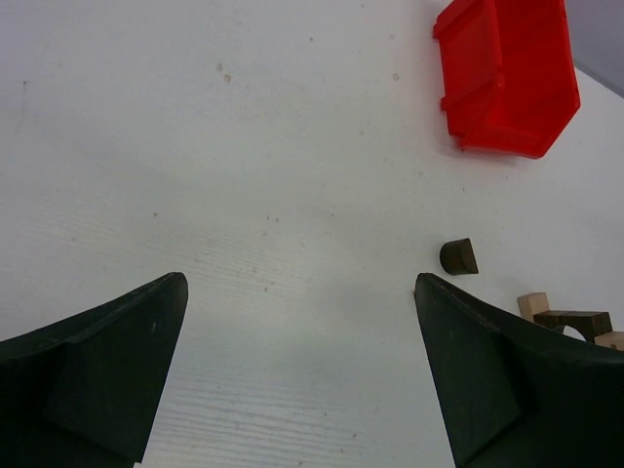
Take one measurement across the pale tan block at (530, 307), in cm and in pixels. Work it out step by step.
Physical size ≈ 3.5 cm
Edge pixels: (519, 310), (548, 303)
Size in the image = sqrt((548 - 519)^2 + (310 - 303)^2) = 30 px
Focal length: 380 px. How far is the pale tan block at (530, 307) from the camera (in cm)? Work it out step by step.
Distance = focal length * physical size / size in the image = 380 * 3.5 / 30 = 44.3 cm
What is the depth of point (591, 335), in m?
0.364
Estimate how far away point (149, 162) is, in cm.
28.6
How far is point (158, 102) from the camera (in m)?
0.295
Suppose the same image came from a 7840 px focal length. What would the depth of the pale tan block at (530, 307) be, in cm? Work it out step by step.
Distance = focal length * physical size / size in the image = 7840 * 3.5 / 30 = 914.7 cm
